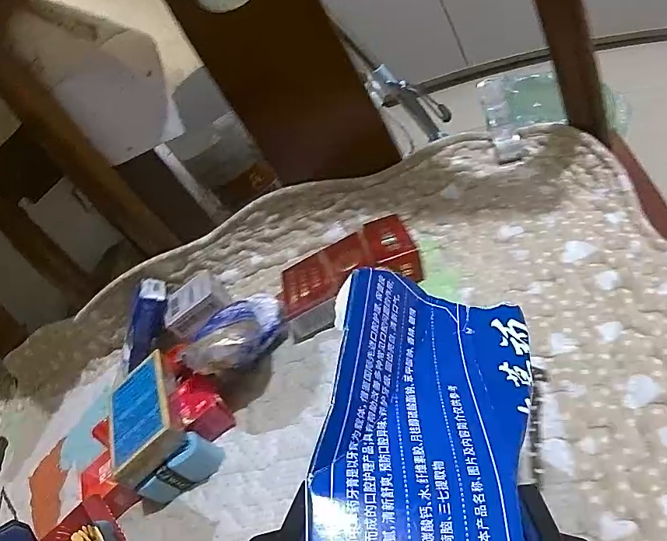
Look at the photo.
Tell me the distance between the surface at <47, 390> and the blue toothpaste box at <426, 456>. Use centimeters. Approximately 56.4 centimetres.
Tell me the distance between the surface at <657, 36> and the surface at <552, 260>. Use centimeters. Approximately 153.8 centimetres.
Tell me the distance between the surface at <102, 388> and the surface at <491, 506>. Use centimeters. Approximately 43.0 centimetres.
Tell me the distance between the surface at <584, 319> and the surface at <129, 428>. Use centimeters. Approximately 27.2 centimetres.
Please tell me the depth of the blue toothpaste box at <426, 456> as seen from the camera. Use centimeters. Approximately 10.3 centimetres.
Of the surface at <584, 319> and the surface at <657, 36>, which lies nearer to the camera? The surface at <584, 319>.
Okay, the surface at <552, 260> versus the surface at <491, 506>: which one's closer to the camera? The surface at <491, 506>.
